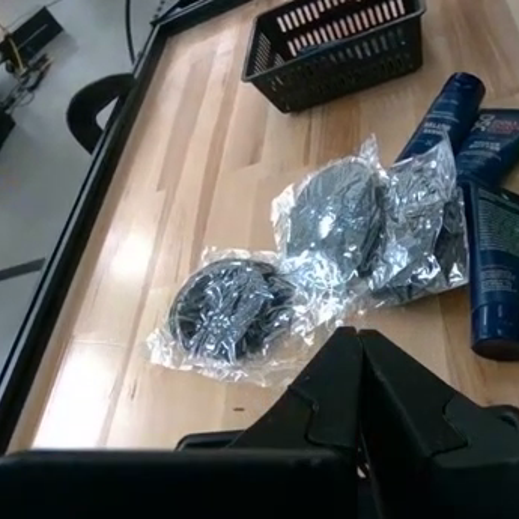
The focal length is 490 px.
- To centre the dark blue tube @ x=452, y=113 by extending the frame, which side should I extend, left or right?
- right
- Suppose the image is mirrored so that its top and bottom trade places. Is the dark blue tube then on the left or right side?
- right
